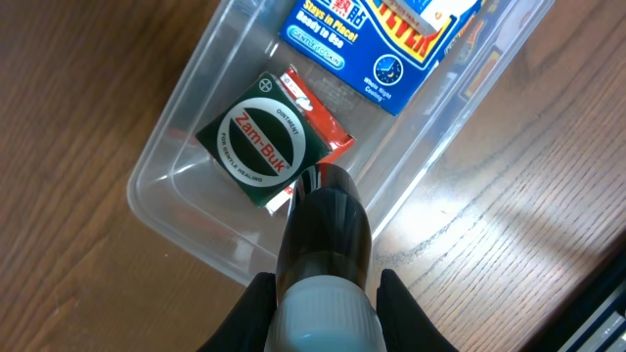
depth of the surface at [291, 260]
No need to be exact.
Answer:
0.10 m
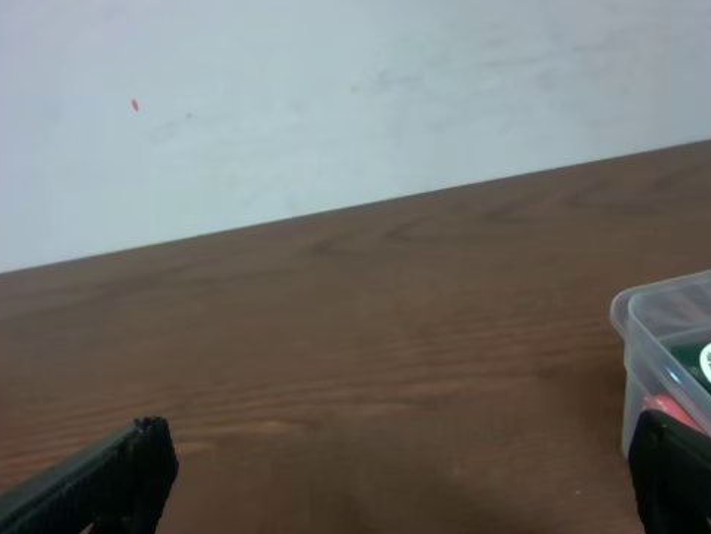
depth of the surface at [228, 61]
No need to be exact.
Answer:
0.52 m
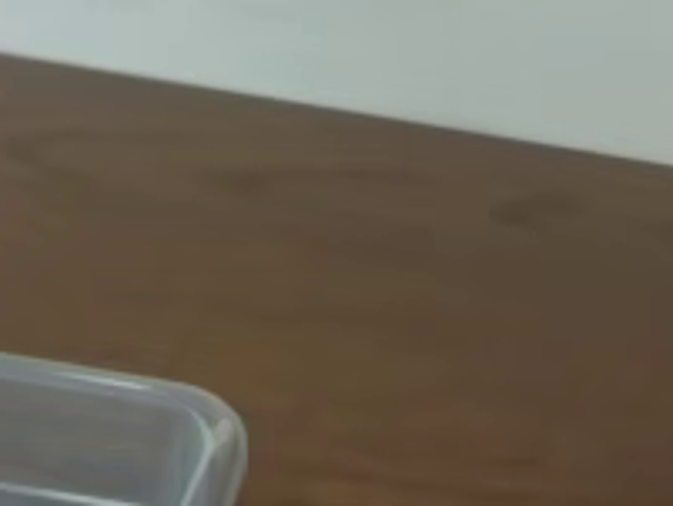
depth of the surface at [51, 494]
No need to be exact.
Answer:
0.27 m
